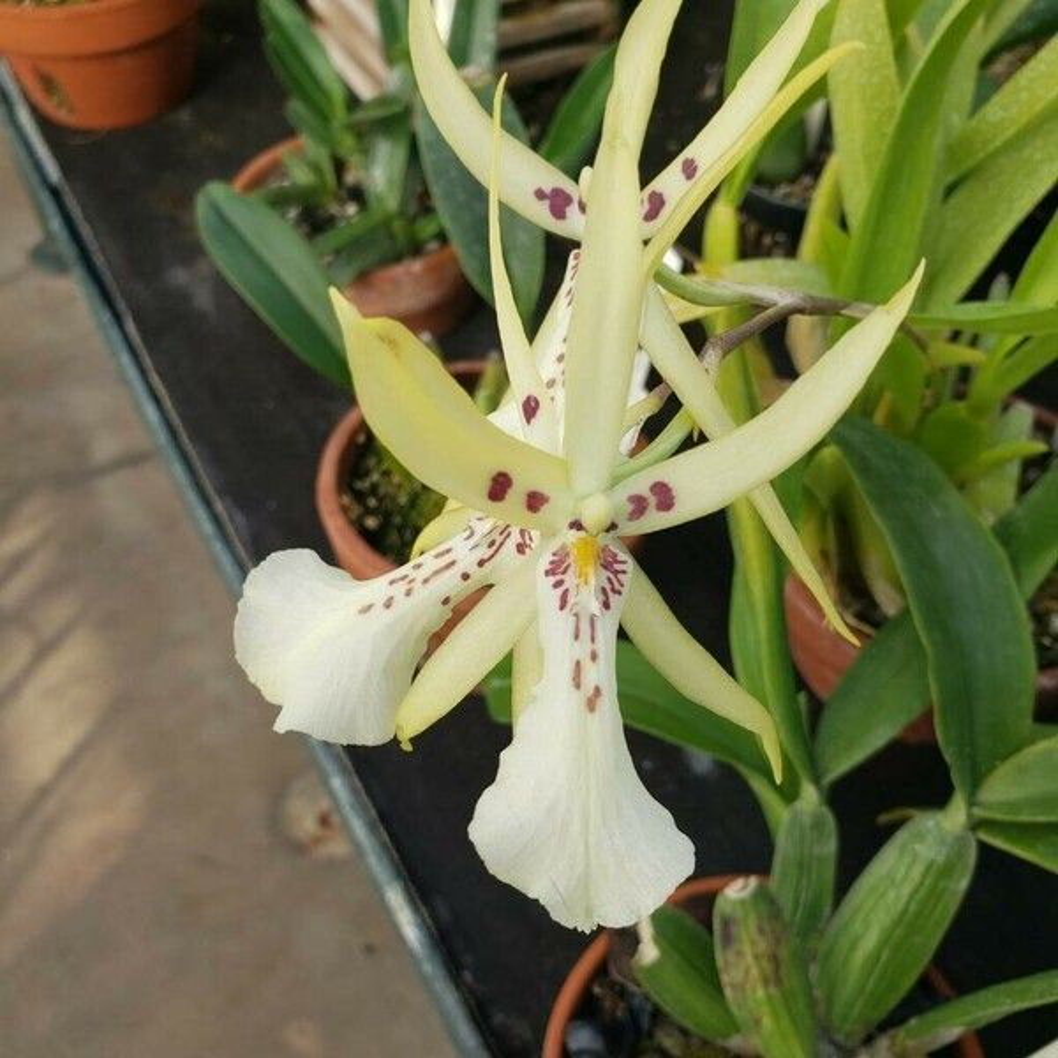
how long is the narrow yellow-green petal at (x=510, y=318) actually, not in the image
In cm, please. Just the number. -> 7.6
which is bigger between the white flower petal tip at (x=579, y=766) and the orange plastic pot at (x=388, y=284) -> orange plastic pot
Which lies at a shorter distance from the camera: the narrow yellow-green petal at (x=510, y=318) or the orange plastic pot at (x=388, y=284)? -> narrow yellow-green petal
